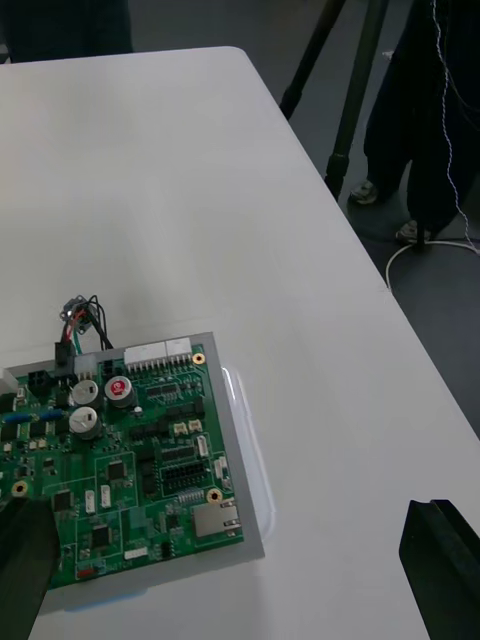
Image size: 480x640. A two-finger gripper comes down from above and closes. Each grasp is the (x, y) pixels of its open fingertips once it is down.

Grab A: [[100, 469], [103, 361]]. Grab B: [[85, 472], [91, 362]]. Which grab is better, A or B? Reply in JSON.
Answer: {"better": "B", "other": "blocked"}

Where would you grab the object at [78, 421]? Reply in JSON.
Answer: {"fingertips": [[85, 377], [97, 450]]}

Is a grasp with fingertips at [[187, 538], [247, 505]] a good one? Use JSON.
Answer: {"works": true}

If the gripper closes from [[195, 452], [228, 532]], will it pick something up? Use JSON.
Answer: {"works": false, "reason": "blocked"}

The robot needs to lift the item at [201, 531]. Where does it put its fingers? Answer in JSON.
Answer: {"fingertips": [[209, 486], [226, 556]]}

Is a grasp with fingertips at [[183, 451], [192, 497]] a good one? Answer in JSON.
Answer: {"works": true}

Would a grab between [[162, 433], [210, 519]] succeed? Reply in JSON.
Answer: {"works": false, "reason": "blocked"}

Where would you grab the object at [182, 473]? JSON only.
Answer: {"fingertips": [[144, 476], [226, 471]]}

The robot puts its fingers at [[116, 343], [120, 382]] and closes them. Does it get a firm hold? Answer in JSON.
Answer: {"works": false, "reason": "slips"}

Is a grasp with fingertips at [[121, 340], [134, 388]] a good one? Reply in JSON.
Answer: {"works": false, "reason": "blocked"}

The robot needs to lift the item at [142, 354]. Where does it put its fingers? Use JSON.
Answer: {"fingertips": [[154, 333], [162, 380]]}

